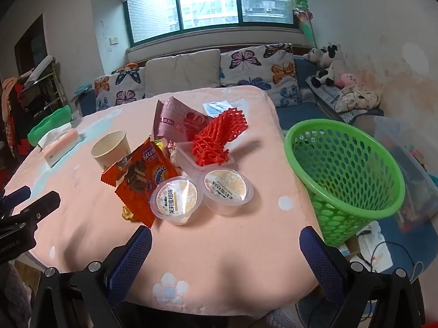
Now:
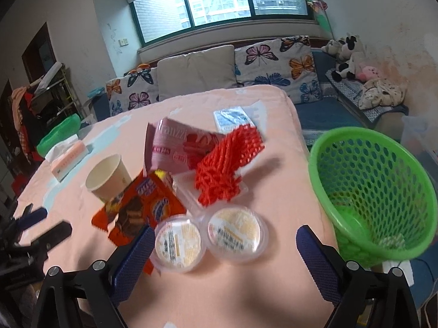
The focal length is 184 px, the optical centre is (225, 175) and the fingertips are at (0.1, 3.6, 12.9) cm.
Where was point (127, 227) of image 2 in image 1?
[134, 182]
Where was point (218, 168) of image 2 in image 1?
[212, 137]
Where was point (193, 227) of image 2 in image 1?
[190, 184]
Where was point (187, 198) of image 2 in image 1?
[186, 161]
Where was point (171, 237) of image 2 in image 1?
[171, 194]
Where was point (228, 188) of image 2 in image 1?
[219, 153]
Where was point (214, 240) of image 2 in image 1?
[210, 189]
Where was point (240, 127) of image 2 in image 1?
[229, 109]
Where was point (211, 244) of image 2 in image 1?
[207, 192]
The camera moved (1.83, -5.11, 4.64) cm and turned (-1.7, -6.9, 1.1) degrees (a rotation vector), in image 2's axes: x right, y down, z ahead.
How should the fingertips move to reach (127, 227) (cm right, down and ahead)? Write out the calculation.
Same point in image 1: (134, 182)
Lens distortion: too large to triangulate
Depth: about 17.0 cm
Right of the camera: about -10.4 cm
Down from the camera: about 5.5 cm
From the fingertips = (right, down, depth) - fingertips = (-10.4, 5.5, 17.0) - (0.1, 3.6, 12.9) = (-10.5, 1.9, 4.1) cm
Would the fingertips close on that exact spot? no
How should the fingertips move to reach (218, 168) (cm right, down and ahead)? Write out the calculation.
Same point in image 1: (212, 137)
Lens distortion: small
Without the rotation = (212, 137) rotated by (1.7, 6.9, -1.1) degrees = (233, 131)
Parallax in y = 131 - 168 = -37 px
Pixels from centre = 131 - 175 = -44 px
Depth = (focal length * move down - pixels from centre * move ahead) / parallax = (184 * (-5.11) - (-44) * 4.64) / (-37) = (-940.24 - (-204.16)) / (-37) = -736.08 / (-37) = 19.9 cm
Right of the camera = (x - centre x) * depth / focal length = (218 - 225) * 19.9 / 184 = -0.8 cm
Down from the camera = (y - centre y) * depth / focal length = (168 - 175) * 19.9 / 184 = -0.8 cm
From the fingertips = (right, down, depth) - fingertips = (-0.8, -0.8, 19.9) - (0.1, 3.6, 12.9) = (-0.9, -4.4, 7.0) cm
Would the fingertips close on that exact spot? no
